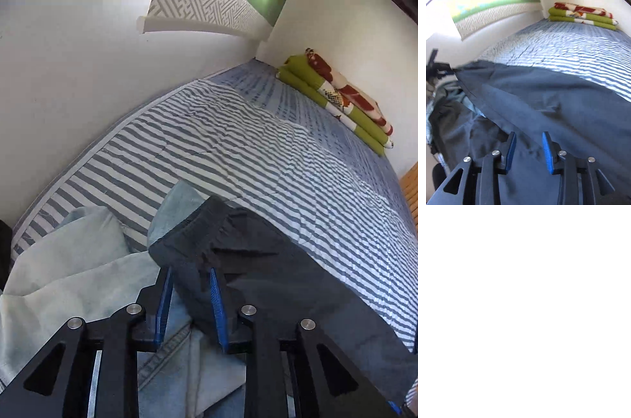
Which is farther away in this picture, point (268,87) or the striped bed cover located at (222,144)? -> Point (268,87).
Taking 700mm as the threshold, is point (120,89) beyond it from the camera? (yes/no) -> No.
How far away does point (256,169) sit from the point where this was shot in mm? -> Approx. 429mm.
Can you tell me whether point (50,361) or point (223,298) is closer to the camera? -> Point (50,361).
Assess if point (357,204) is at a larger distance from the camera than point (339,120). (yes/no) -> No.
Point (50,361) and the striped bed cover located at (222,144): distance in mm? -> Approx. 462mm.
